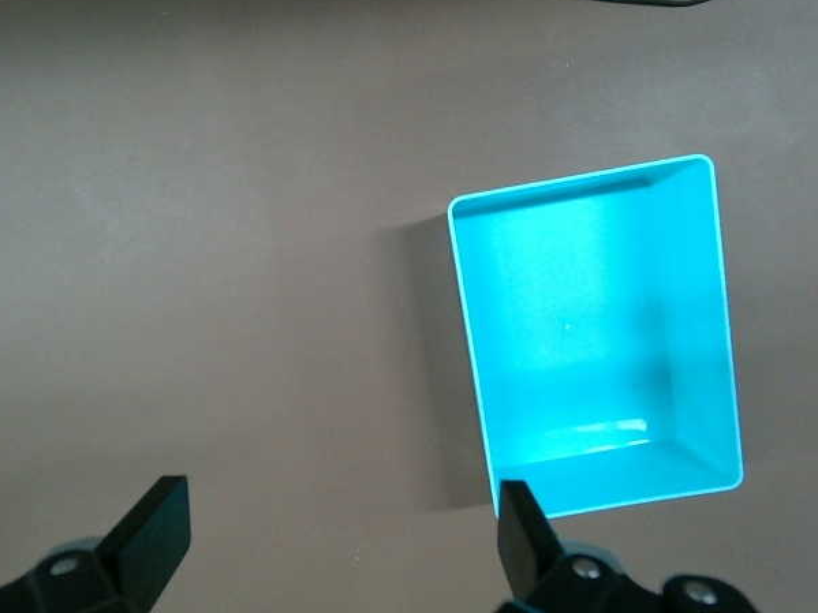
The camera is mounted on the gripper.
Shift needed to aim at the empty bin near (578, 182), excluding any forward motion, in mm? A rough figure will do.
195 to the right; 129 up
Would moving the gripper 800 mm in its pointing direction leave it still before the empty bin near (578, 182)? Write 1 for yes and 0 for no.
0
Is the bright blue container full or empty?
Empty
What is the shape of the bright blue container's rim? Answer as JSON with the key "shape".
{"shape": "rectangle with rounded corners"}
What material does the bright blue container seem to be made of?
Plastic
